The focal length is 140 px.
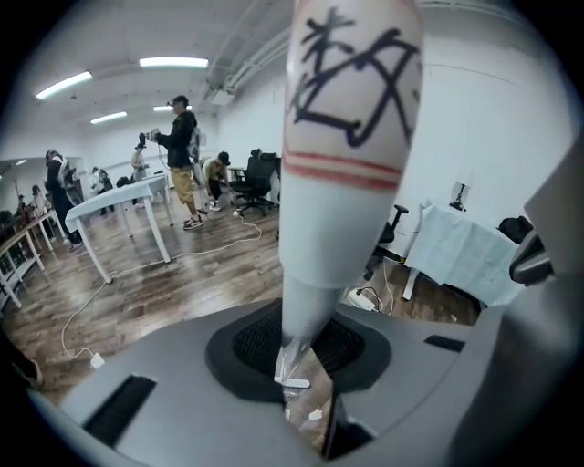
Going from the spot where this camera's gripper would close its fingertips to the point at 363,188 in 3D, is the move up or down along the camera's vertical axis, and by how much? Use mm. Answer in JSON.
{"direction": "up", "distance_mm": 68}

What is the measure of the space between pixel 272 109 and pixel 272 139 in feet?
1.97

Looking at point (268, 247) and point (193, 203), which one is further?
point (193, 203)

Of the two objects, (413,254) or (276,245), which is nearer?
(413,254)

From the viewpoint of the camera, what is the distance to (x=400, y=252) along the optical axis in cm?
134.5

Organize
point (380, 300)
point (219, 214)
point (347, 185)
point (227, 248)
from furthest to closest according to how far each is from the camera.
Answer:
point (219, 214)
point (227, 248)
point (380, 300)
point (347, 185)

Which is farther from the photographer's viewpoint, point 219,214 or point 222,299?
point 219,214

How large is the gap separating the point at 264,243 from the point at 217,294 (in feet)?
2.51

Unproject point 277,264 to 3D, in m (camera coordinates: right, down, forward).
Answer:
(-0.147, 0.304, 1.218)

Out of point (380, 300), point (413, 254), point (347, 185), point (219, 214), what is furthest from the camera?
point (219, 214)

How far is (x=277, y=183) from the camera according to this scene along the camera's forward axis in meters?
2.57

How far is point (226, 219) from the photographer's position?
2048 mm

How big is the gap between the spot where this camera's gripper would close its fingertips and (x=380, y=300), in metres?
1.13

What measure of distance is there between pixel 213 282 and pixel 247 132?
138.17 inches

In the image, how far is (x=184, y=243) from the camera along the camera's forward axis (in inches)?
54.22

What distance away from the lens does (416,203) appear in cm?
109.7

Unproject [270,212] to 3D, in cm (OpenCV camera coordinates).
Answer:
(-42.9, -35.2, 246.9)

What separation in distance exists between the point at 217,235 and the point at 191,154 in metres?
1.09

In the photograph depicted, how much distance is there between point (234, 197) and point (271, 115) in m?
1.84

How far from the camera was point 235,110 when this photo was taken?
10.115 feet

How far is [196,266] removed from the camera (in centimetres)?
107.3

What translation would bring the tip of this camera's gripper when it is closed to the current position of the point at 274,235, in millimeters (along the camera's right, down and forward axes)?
(-256, 2, 1586)

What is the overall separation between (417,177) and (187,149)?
2557 millimetres

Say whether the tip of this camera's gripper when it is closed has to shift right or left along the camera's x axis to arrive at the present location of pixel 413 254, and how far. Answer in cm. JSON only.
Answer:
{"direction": "right", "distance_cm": 78.8}

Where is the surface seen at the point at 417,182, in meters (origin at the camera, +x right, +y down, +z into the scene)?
(1.193, -0.471, 1.033)

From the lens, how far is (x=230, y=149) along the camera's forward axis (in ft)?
12.66

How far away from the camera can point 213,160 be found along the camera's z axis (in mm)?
2079
